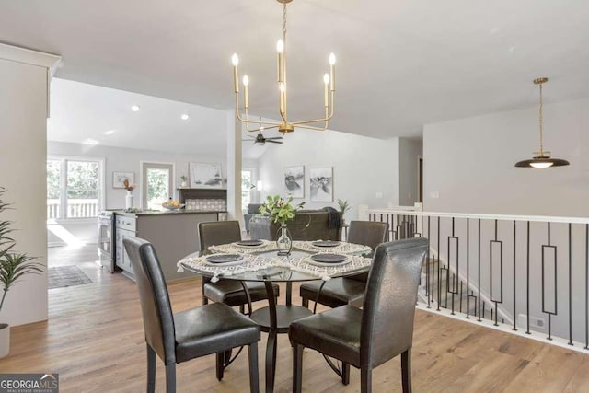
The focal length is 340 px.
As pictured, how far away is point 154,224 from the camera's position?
14.2ft

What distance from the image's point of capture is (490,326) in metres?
2.91

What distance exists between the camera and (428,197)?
588 centimetres

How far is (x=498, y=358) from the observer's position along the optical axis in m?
2.36

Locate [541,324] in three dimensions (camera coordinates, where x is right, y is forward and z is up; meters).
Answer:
(3.34, 4.60, -1.73)

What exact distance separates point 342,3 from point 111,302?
3.49 m

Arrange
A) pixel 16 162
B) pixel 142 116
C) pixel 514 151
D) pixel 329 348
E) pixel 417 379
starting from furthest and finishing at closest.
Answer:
pixel 142 116, pixel 514 151, pixel 16 162, pixel 417 379, pixel 329 348

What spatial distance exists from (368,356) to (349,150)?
7.19 m

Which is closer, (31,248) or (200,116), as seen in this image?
(31,248)

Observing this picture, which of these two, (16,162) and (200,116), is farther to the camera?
(200,116)

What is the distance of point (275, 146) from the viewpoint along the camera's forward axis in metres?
10.4

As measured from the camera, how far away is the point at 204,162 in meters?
9.91

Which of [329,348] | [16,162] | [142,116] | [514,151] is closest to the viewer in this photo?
[329,348]

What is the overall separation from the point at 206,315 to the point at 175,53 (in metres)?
2.17

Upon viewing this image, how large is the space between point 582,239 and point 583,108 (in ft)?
5.29

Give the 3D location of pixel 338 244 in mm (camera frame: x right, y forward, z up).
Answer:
(321, 2498, -352)

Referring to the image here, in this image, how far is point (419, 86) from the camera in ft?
12.2

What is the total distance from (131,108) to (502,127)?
7.03m

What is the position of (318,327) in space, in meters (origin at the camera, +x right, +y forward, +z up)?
(0.12, 1.65, -0.64)

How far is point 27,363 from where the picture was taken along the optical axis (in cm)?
223

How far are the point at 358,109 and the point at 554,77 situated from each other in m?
2.14

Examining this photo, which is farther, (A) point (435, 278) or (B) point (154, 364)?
(A) point (435, 278)

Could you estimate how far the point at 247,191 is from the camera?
1101cm
